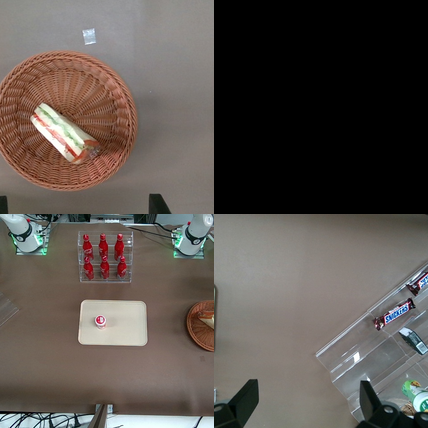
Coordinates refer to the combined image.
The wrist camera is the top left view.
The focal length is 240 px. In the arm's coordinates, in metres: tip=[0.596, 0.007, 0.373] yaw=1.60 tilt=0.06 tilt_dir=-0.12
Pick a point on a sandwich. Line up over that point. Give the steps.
Sandwich: at (65, 134)
Going straight down, the gripper lands at: (89, 97)
Error right in the image: about -0.044 m
Error up in the image: about -0.053 m
Image right, in the arm's axes = (cos(yaw), sin(yaw)) = (cos(1.60), sin(1.60)) = (-0.029, 1.000)
Image up, in the arm's axes = (-sin(yaw), cos(yaw)) = (-1.000, -0.029)
Move = error right * image right + error up * image up = -0.044 * (-0.029, 1.000) + (-0.053) * (-1.000, -0.029) = (0.054, -0.042) m
Goal = tip + move = (0.596, 0.007) + (0.054, -0.042) = (0.650, -0.035) m
Length of the move = sqrt(0.054^2 + (-0.042)^2) = 0.068 m
Already lined up (within 0.02 m)? 0.068 >= 0.02, so no
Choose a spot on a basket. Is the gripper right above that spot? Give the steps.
Basket: at (18, 144)
Going straight down, the gripper lands at: (89, 97)
Error right in the image: about -0.156 m
Error up in the image: about -0.100 m
Image right, in the arm's axes = (cos(yaw), sin(yaw)) = (cos(1.60), sin(1.60)) = (-0.029, 1.000)
Image up, in the arm's axes = (-sin(yaw), cos(yaw)) = (-1.000, -0.029)
Move = error right * image right + error up * image up = -0.156 * (-0.029, 1.000) + (-0.100) * (-1.000, -0.029) = (0.105, -0.153) m
Goal = tip + move = (0.596, 0.007) + (0.105, -0.153) = (0.701, -0.146) m
Length of the move = sqrt(0.105^2 + (-0.153)^2) = 0.186 m
Lined up (within 0.02 m)? 0.186 >= 0.02, so no
